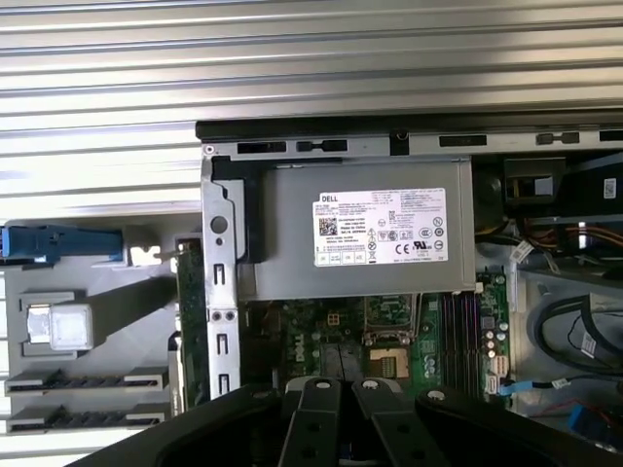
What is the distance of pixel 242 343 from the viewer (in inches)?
8.56

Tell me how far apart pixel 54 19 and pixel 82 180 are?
160 mm

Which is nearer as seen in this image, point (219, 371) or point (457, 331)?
point (219, 371)

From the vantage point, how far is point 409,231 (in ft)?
0.735

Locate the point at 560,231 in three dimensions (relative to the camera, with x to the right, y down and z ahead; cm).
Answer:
(22.4, -0.6, 34.4)

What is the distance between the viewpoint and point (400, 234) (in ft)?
0.735

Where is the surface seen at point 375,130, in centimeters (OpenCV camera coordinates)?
(3.5, -5.9, 21.3)

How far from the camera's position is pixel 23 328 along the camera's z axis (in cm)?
36.4

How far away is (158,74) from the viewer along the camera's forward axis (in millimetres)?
375

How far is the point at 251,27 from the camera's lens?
1.230ft

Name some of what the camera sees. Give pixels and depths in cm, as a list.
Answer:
- ram [191, 301]: 31.6 cm

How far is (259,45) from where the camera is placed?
37.5cm

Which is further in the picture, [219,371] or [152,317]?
[152,317]

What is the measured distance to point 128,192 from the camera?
0.376m

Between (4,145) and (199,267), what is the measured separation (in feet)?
0.783

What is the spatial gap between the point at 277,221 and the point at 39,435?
36.2 centimetres

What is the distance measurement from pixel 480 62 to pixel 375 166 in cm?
23.9
